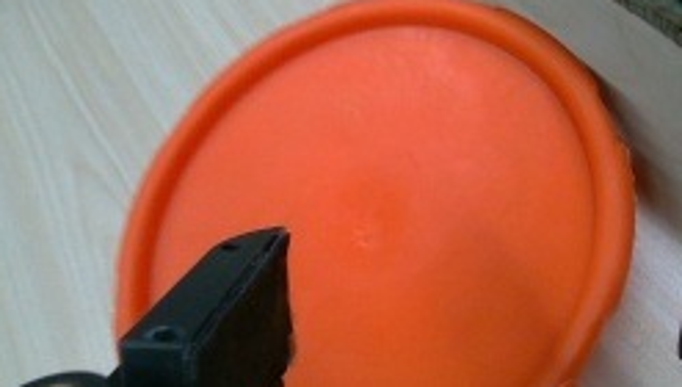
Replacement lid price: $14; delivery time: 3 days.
Prompt: By what amount is the spot at [20, 197] deeper than the disc near [396, 233]? Round it. Use a full sentence.
Response: The depth of the spot at [20, 197] minus the depth of the disc near [396, 233] comes out to 4 inches.

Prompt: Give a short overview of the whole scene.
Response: A round orange object with a raised rim fills most of the view, resting on a light surface. A black gripper part reaches in from the lower left, and a pale panel or edge runs along the right side.

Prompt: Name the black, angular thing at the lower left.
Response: A gripper finger or jaw

Prompt: Is the spot at [128, 283] farther from the camera than the spot at [172, 335], or is it the other way around? Use a full sentence.
Response: In this photo, of the spot at [128, 283] and the spot at [172, 335], the more distant one is the spot at [128, 283].

Prompt: How far are the disc near [396, 233] and the spot at [172, 335] from each other? Round it. Use a full sentence.
Response: Taking depth into account, the disc near [396, 233] and the spot at [172, 335] are 4 inches apart.

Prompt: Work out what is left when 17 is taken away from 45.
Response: 28

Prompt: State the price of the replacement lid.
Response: The replacement lid costs $14.

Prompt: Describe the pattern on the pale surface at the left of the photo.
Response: It has pale, streaky lines like wood grain.

